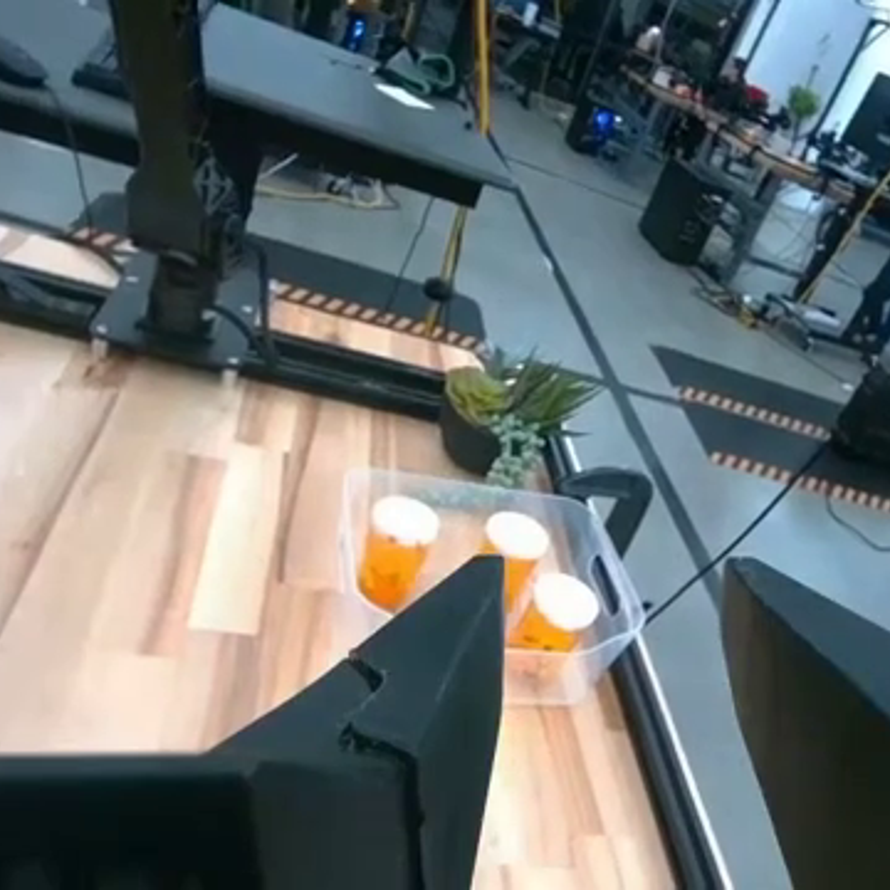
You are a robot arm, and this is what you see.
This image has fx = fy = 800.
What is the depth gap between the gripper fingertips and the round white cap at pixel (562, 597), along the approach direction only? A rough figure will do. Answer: around 0.37 m
